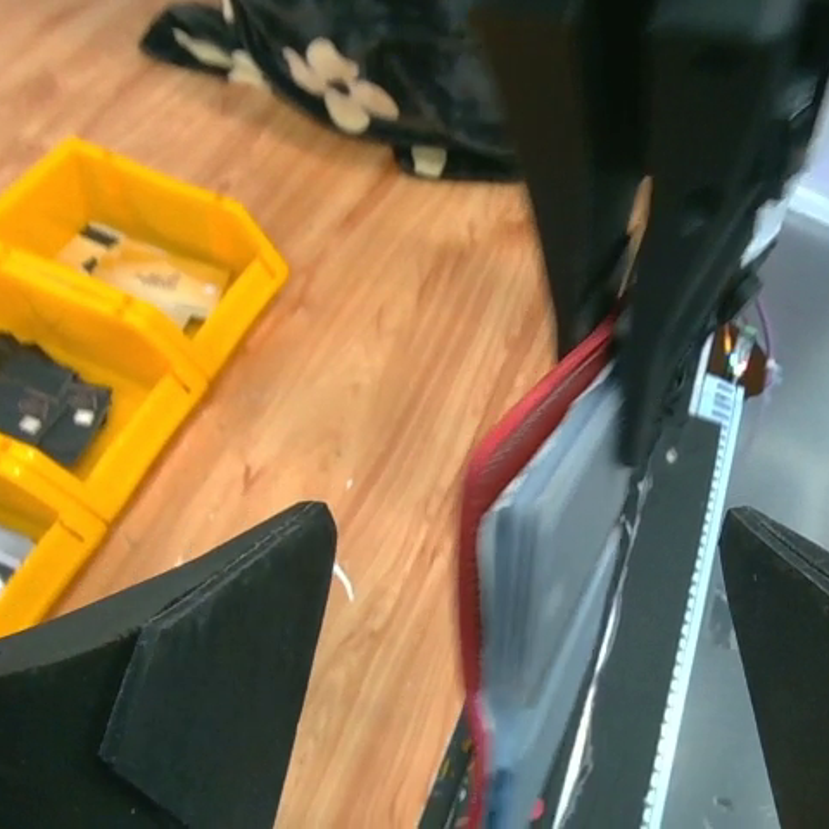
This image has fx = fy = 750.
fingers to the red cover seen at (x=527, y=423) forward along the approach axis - 8mm
